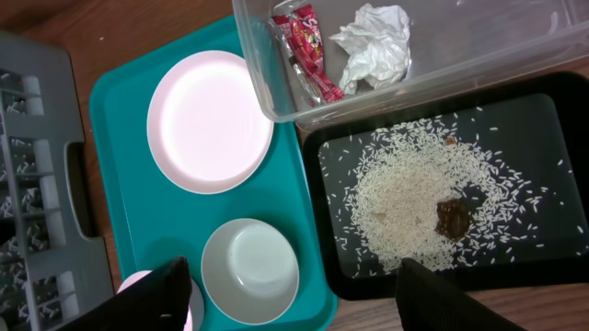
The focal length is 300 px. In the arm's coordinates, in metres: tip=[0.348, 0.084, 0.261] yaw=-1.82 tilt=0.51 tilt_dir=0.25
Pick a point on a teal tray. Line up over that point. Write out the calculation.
Teal tray: pixel (167, 219)
Going straight down, the gripper lands at: (352, 197)
Gap right in the image ≈ -0.259 m
Gap up in the image ≈ -0.039 m
Image right, in the arm's axes = (cos(yaw), sin(yaw)) = (cos(-1.82), sin(-1.82)) = (-0.247, -0.969)
Image up, in the arm's axes = (-sin(yaw), cos(yaw)) = (0.969, -0.247)
Move = gap right * image right + gap up * image up = -0.259 * (-0.247, -0.969) + (-0.039) * (0.969, -0.247) = (0.026, 0.261) m
New position = tip + move = (0.348, 0.084) + (0.026, 0.261) = (0.374, 0.345) m
Length of the move = sqrt(0.026^2 + 0.261^2) = 0.262 m
Lined up before moving (within 0.02 m)? 0.262 >= 0.02, so no
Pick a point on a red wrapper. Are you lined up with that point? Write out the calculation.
Red wrapper: pixel (297, 23)
Going straight down, the gripper lands at: (352, 197)
Gap right in the image ≈ -0.062 m
Gap up in the image ≈ 0.206 m
Image right, in the arm's axes = (cos(yaw), sin(yaw)) = (cos(-1.82), sin(-1.82)) = (-0.247, -0.969)
Image up, in the arm's axes = (-sin(yaw), cos(yaw)) = (0.969, -0.247)
Move = gap right * image right + gap up * image up = -0.062 * (-0.247, -0.969) + 0.206 * (0.969, -0.247) = (0.215, 0.009) m
New position = tip + move = (0.348, 0.084) + (0.215, 0.009) = (0.563, 0.093) m
Length of the move = sqrt(0.215^2 + 0.009^2) = 0.215 m
Lined up (within 0.02 m)? 0.215 >= 0.02, so no
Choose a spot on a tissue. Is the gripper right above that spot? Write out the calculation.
Tissue: pixel (373, 39)
Going straight down, the gripper lands at: (352, 197)
Gap right in the image ≈ 0.024 m
Gap up in the image ≈ 0.164 m
Image right, in the arm's axes = (cos(yaw), sin(yaw)) = (cos(-1.82), sin(-1.82)) = (-0.247, -0.969)
Image up, in the arm's axes = (-sin(yaw), cos(yaw)) = (0.969, -0.247)
Move = gap right * image right + gap up * image up = 0.024 * (-0.247, -0.969) + 0.164 * (0.969, -0.247) = (0.153, -0.064) m
New position = tip + move = (0.348, 0.084) + (0.153, -0.064) = (0.501, 0.020) m
Length of the move = sqrt(0.153^2 + (-0.064)^2) = 0.166 m
Lined up (within 0.02 m)? 0.166 >= 0.02, so no
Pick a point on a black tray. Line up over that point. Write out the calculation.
Black tray: pixel (553, 92)
Going straight down, the gripper lands at: (352, 197)
Gap right in the image ≈ 0.196 m
Gap up in the image ≈ 0.111 m
Image right, in the arm's axes = (cos(yaw), sin(yaw)) = (cos(-1.82), sin(-1.82)) = (-0.247, -0.969)
Image up, in the arm's axes = (-sin(yaw), cos(yaw)) = (0.969, -0.247)
Move = gap right * image right + gap up * image up = 0.196 * (-0.247, -0.969) + 0.111 * (0.969, -0.247) = (0.059, -0.217) m
New position = tip + move = (0.348, 0.084) + (0.059, -0.217) = (0.407, -0.133) m
Length of the move = sqrt(0.059^2 + (-0.217)^2) = 0.225 m
Lined up before moving (within 0.02 m)? 0.225 >= 0.02, so no
